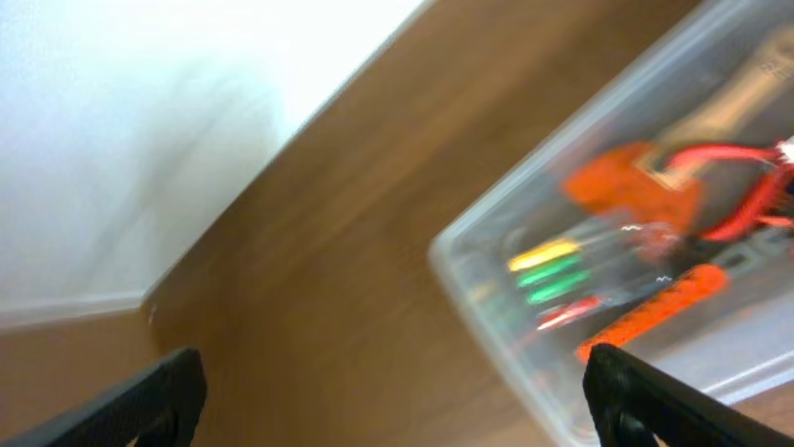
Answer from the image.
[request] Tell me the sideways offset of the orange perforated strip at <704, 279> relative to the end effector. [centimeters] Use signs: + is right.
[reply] 22.9
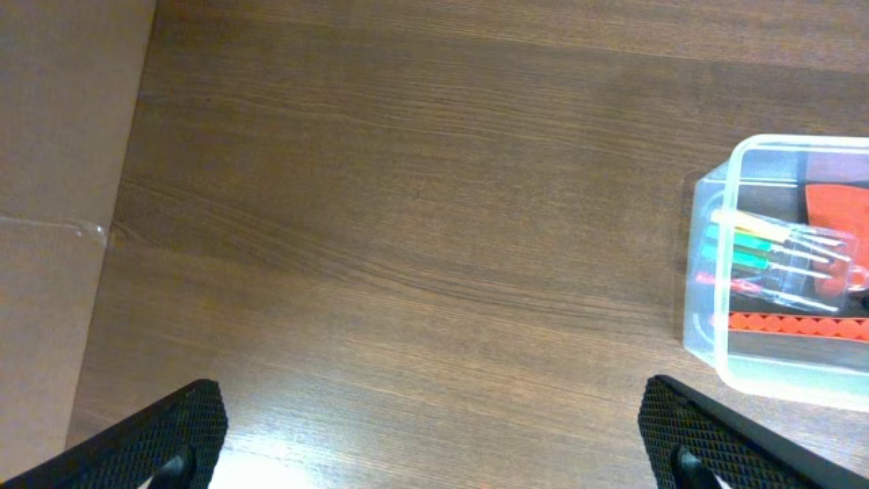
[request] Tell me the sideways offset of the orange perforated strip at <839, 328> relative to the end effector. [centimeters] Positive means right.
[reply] 34.5
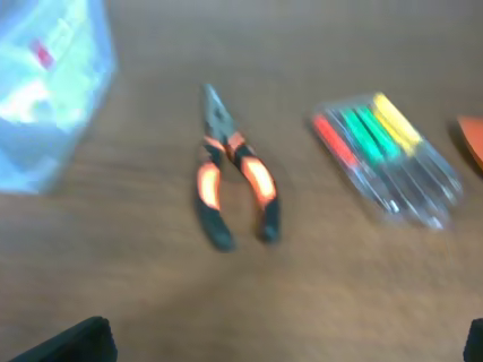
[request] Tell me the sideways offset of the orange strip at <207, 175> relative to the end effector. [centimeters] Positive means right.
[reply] -5.7
